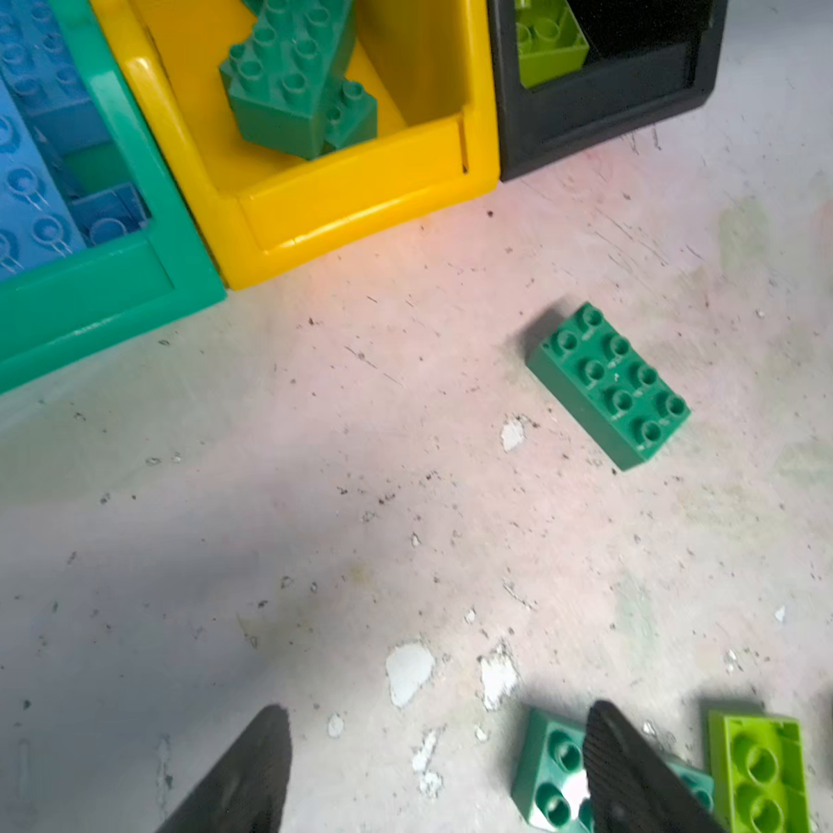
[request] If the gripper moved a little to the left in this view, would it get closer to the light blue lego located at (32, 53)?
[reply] Yes
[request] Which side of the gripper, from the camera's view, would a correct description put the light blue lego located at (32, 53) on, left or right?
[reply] Left
